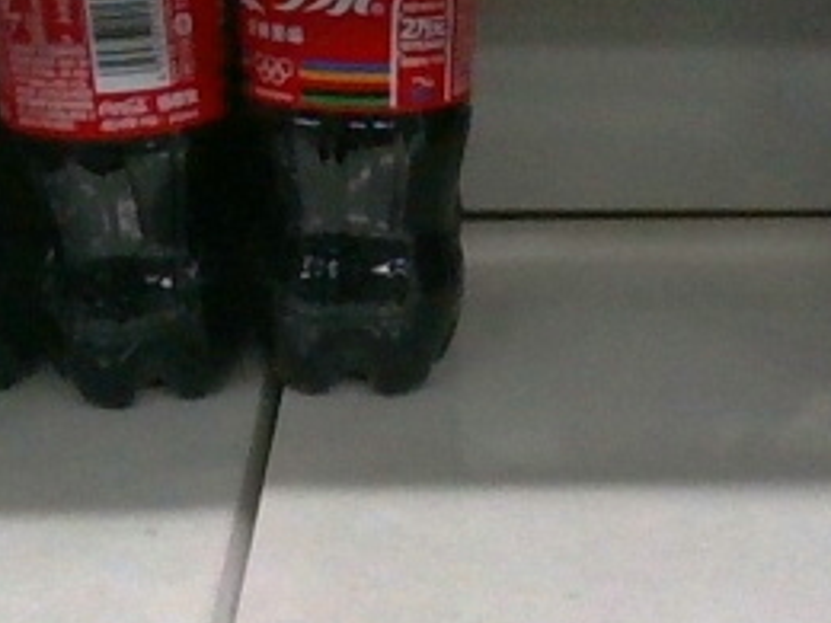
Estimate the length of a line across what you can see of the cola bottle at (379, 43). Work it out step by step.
Physical span ≈ 7.4 cm
Opposite edges: (241, 37), (471, 48)
Span in pixels = sqrt((471 - 241)^2 + (48 - 37)^2) = 230 px
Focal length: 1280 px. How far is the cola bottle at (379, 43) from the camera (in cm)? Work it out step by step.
Depth = focal length * physical span / span in pixels = 1280 * 7.4 / 230 = 41.2 cm
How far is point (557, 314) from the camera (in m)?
0.53
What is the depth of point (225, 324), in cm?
46.6
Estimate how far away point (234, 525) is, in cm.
40.5
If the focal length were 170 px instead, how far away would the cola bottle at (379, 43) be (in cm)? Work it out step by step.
Depth = focal length * physical span / span in pixels = 170 * 7.4 / 230 = 5.5 cm
